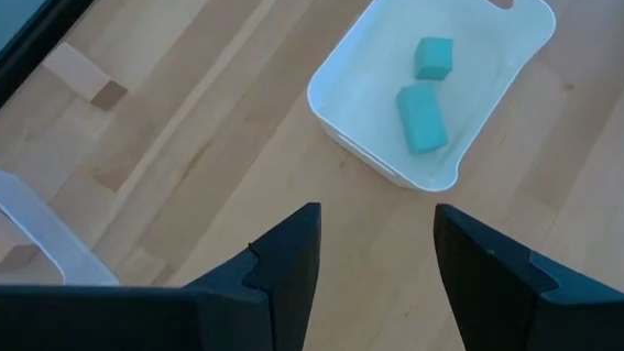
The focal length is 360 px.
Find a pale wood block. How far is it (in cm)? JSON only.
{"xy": [66, 62], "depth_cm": 33.5}
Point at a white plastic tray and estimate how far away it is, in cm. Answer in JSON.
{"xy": [425, 4], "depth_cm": 37.7}
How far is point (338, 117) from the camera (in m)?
0.362
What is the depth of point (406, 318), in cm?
33.6
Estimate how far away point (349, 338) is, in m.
0.330
